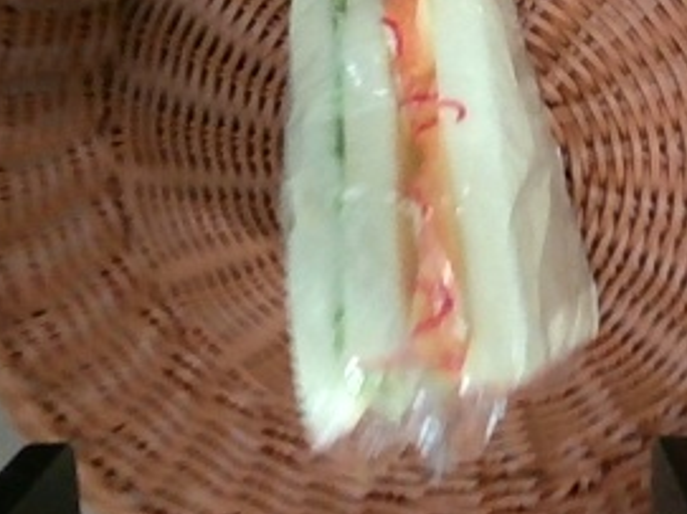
depth order the sandwich seen at [427, 178] vs point [176, 231] - farther = point [176, 231]
sensor-to-point [277, 264] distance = 322 mm
camera depth of point [414, 257] = 210 mm
estimated depth of point [371, 67] = 223 mm
depth of point [300, 365] = 214 mm
point [1, 153] depth from viewpoint = 301 mm
